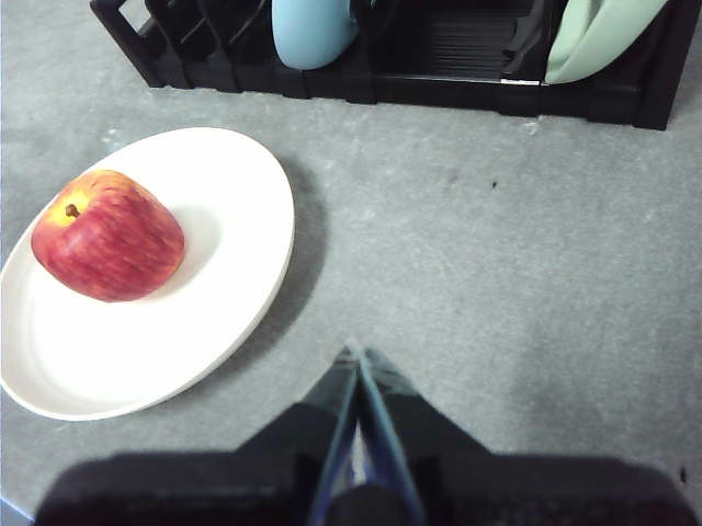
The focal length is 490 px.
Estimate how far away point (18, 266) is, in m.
0.322
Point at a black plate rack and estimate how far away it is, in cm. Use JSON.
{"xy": [456, 54], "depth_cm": 34.6}
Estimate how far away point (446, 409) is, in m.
0.228
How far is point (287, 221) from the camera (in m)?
0.289
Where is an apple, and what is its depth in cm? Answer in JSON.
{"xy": [105, 238], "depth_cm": 25.8}
